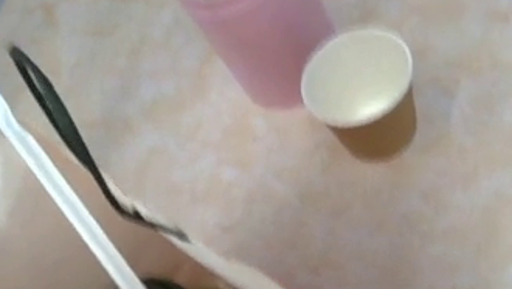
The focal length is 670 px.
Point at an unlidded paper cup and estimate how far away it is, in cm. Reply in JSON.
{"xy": [357, 90], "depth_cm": 53.5}
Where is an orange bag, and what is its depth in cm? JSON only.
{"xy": [10, 275], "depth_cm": 41.8}
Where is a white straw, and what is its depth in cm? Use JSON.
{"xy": [28, 148], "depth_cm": 38.1}
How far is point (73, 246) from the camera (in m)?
0.444
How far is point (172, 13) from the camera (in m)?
0.768
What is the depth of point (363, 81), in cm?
53.4
